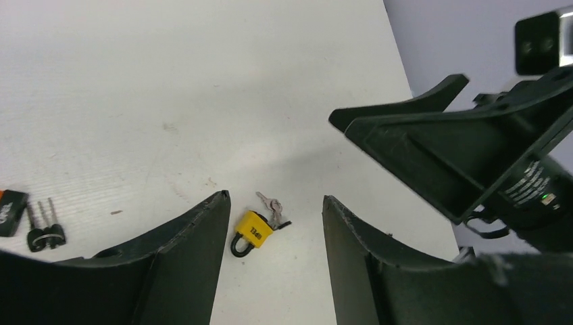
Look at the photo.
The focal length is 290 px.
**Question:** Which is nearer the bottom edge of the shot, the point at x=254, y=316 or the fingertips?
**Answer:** The point at x=254, y=316.

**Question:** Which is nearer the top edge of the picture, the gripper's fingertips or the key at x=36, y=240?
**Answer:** The gripper's fingertips.

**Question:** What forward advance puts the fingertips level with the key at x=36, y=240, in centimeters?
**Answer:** Approx. 5.0 cm.

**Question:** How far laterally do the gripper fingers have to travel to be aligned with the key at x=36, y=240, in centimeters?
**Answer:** Left: 26.1 cm.

